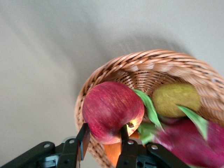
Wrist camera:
Q1. How long would a straight line from the red apple near <112, 108> to the spot at pixel <17, 154> be, in millimetres? Format: JSON
A1. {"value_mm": 379}

Q2. Tell which is farther away: the red apple near <112, 108> or the spot at pixel <168, 23>. Format: JSON
A2. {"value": "spot at pixel <168, 23>"}

Q3. How far is it from the spot at pixel <214, 106> over to the spot at pixel <164, 80>, in millimetres? Format: JSON
A3. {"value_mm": 76}

Q4. At what distance from the camera does the spot at pixel <179, 100> appear, in millimetres? Format: JSON
A4. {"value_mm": 196}

Q5. The spot at pixel <160, 111> or the spot at pixel <147, 146>, farther from camera? Format: JSON
A5. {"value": "spot at pixel <160, 111>"}

Q6. Can you estimate how far the spot at pixel <160, 111> is from the spot at pixel <147, 146>, in millimetres? Format: JSON
A6. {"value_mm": 107}

